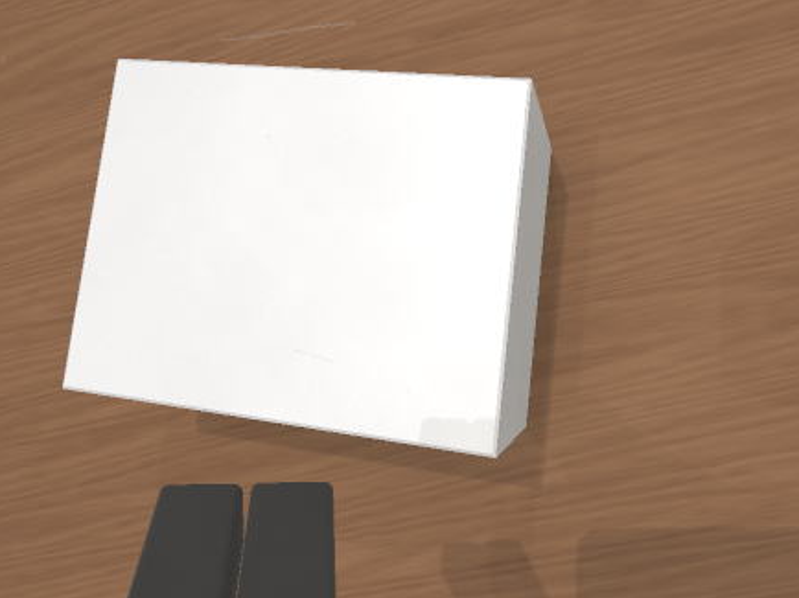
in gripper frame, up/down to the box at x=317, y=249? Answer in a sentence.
Jog 0.5 centimetres up.
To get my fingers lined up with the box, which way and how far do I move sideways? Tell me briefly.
0.9 centimetres right to line up with the box.
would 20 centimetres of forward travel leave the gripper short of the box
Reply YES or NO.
NO
